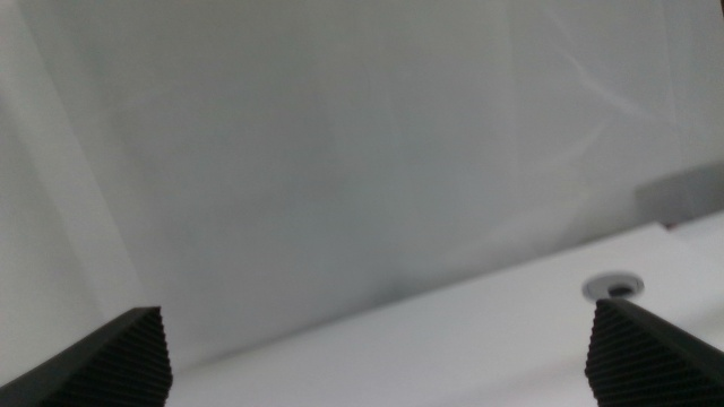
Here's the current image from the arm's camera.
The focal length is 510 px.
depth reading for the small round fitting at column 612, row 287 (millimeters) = 533
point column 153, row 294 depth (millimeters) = 612
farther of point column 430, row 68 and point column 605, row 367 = point column 430, row 68
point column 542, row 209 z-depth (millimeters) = 648
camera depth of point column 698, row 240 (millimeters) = 593
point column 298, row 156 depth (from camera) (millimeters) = 584
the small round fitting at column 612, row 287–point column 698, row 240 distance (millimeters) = 148
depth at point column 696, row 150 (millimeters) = 659
